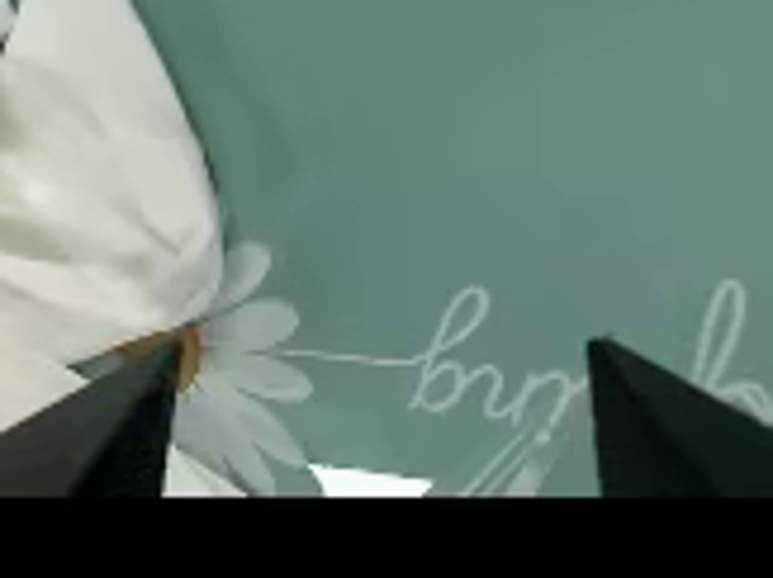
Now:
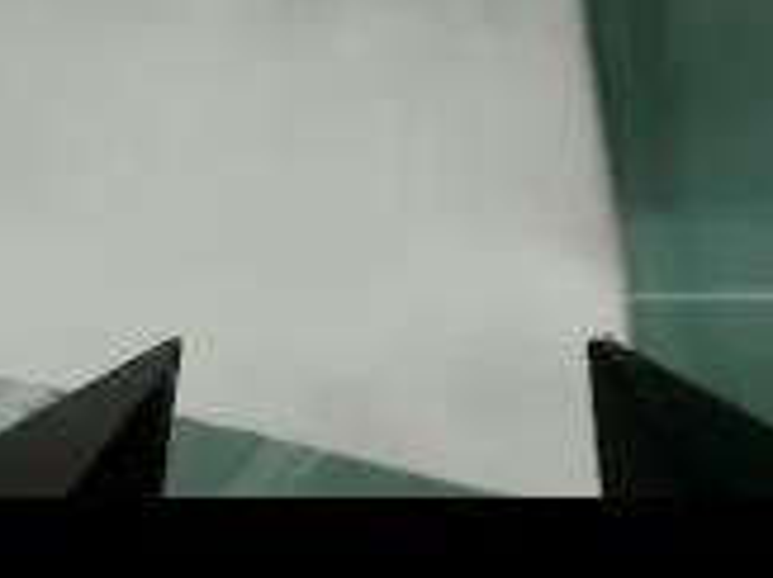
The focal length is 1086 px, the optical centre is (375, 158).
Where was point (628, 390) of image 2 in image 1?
on the gripper
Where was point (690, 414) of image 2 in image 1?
on the gripper
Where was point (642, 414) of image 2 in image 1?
on the gripper
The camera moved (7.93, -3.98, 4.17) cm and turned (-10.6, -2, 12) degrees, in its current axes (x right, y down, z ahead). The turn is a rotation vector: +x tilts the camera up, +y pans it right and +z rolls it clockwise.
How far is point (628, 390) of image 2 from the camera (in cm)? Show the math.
In image 1: it moves with the camera, so can't triangulate
Depth ≈ 17.4 cm
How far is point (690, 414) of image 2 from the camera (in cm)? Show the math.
In image 1: it moves with the camera, so can't triangulate
Depth ≈ 15.9 cm
